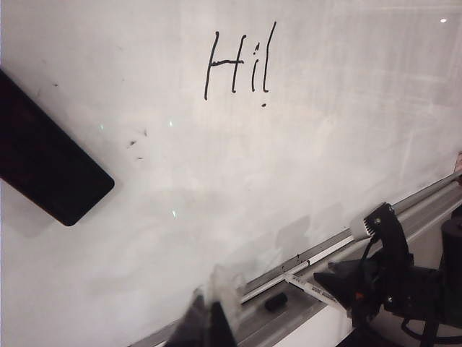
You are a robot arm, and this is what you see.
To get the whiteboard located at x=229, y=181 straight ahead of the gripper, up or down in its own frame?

down

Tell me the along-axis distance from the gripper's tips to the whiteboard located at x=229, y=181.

26.2 centimeters

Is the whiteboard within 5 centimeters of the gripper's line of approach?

no

